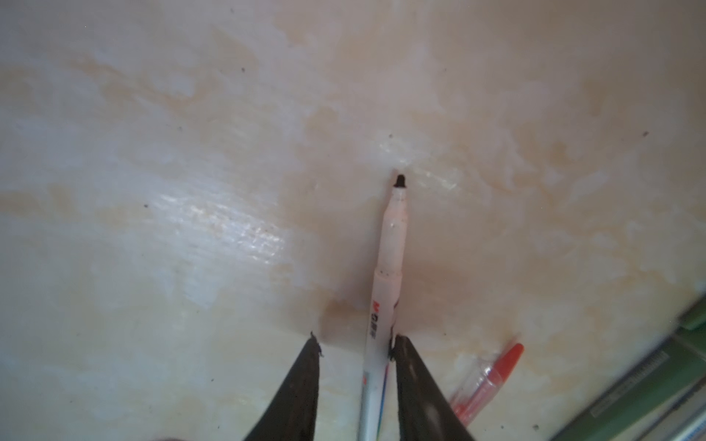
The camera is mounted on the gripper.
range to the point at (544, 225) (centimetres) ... 9
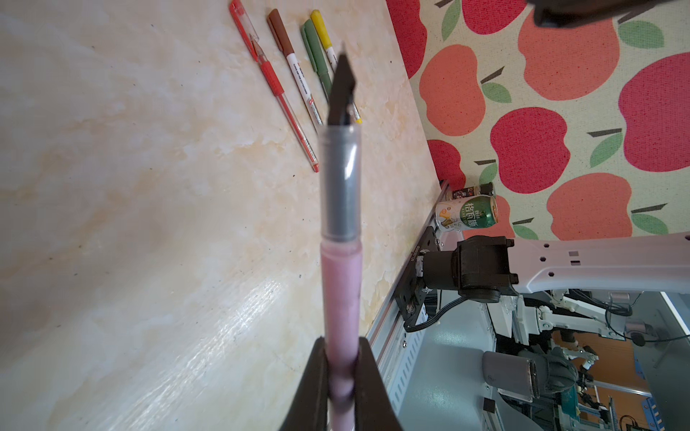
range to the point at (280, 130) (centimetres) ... 25
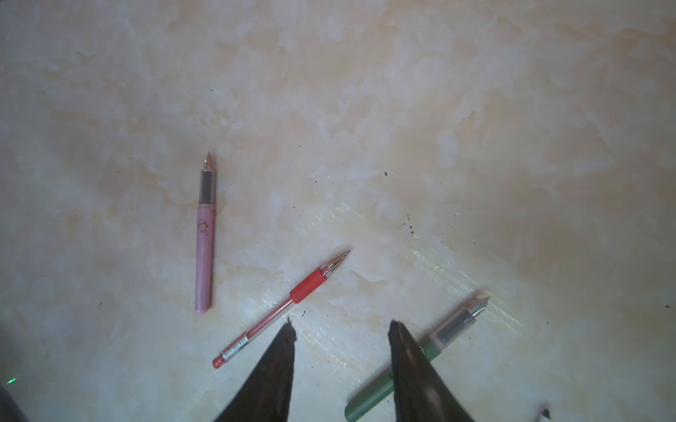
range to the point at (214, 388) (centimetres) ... 19
